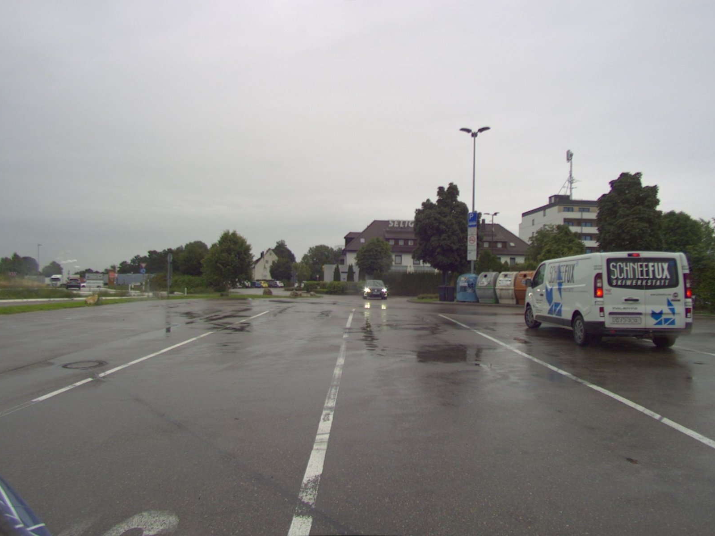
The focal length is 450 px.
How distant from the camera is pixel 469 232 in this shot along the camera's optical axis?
89.4 feet

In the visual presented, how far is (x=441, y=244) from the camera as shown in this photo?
1122 inches

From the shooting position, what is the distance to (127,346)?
9060mm

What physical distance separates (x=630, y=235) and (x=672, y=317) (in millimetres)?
16470

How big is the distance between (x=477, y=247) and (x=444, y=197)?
5331 mm

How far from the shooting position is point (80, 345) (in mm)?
9363

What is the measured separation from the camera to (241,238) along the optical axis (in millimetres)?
39143

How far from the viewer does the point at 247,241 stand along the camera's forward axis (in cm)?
3771

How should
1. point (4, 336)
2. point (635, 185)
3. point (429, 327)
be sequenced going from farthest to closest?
point (635, 185), point (429, 327), point (4, 336)

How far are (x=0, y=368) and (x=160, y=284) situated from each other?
61802 millimetres

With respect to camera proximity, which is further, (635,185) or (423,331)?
(635,185)

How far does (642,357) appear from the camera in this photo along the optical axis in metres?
8.31

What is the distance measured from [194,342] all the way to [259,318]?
6360 mm

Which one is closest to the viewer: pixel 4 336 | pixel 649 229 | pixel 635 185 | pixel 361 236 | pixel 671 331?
pixel 671 331

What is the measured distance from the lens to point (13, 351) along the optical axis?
846cm

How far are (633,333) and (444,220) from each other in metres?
21.1

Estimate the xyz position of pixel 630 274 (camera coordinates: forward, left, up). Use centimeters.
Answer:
(844, -513, -12)

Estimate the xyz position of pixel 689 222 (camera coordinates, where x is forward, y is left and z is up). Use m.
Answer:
(54.73, -40.45, 5.37)

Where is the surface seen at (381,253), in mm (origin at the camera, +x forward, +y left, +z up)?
(58790, -3116, 1853)

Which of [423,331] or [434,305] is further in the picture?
[434,305]

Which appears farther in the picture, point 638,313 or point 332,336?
point 332,336

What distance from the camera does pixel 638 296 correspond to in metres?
8.41

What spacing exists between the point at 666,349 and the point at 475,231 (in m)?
18.8
